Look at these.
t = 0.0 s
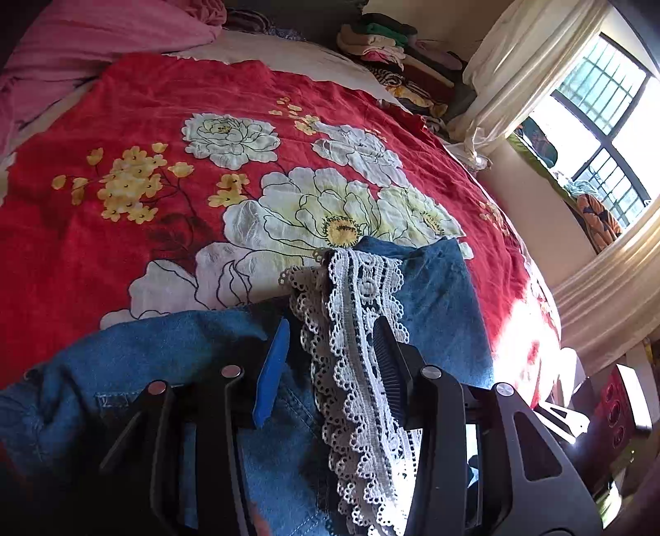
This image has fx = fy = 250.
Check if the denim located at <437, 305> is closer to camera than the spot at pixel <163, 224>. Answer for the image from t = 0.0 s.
no
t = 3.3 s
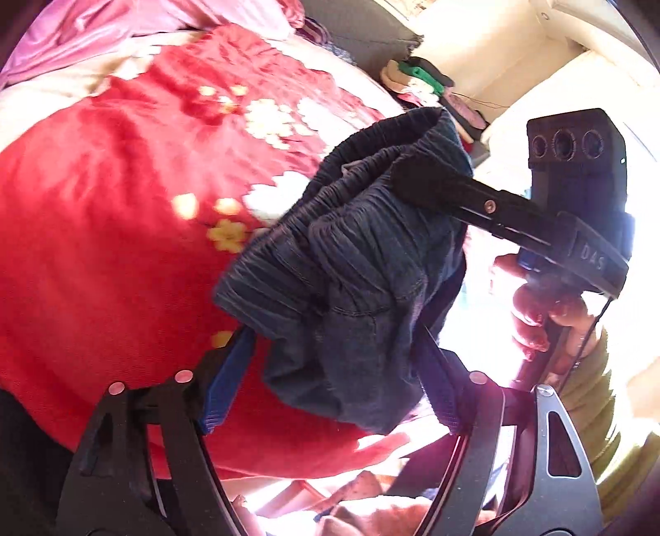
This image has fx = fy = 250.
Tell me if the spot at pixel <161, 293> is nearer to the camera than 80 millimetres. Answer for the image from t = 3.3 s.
no
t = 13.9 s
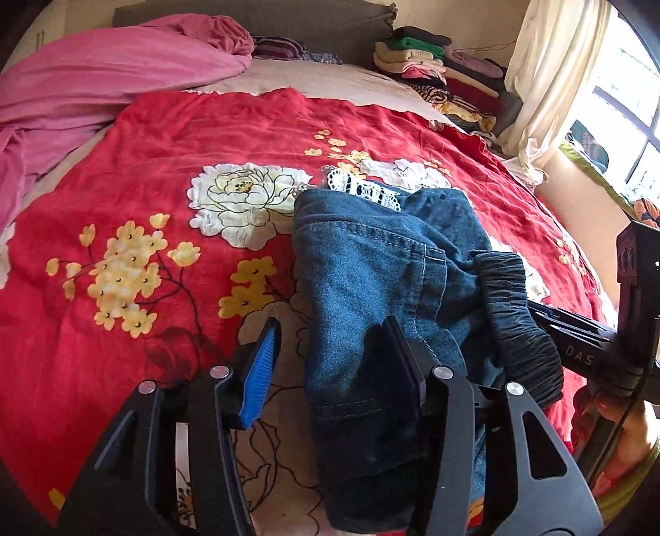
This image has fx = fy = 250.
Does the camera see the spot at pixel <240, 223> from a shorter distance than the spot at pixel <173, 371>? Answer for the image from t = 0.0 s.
no
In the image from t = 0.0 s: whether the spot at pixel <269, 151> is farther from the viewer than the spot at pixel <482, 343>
yes
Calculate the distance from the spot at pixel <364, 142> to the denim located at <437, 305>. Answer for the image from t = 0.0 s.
The actual distance between the spot at pixel <364, 142> and the denim located at <437, 305> is close to 283 millimetres.
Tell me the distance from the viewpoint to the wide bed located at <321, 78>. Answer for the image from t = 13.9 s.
The wide bed located at <321, 78> is at a depth of 778 millimetres.
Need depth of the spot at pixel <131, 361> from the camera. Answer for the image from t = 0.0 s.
The image puts the spot at pixel <131, 361> at a depth of 76 millimetres.
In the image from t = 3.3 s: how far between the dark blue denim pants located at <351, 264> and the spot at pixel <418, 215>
A string stretched from the dark blue denim pants located at <351, 264> to the spot at pixel <418, 215> would measure 34 millimetres.
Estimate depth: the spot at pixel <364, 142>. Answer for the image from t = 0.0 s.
Measured from the camera, the spot at pixel <364, 142> is 362 millimetres away.
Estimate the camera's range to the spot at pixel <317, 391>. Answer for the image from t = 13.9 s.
The estimated depth of the spot at pixel <317, 391> from the camera is 91 millimetres.
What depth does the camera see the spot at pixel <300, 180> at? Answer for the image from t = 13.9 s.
From where the picture was taken, the spot at pixel <300, 180> is about 216 millimetres away.
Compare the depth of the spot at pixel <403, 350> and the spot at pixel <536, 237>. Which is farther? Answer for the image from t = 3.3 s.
Seen from the camera, of the spot at pixel <403, 350> and the spot at pixel <536, 237> the further one is the spot at pixel <403, 350>.
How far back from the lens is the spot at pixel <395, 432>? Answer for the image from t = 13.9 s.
Seen from the camera, the spot at pixel <395, 432> lies at a depth of 88 millimetres.
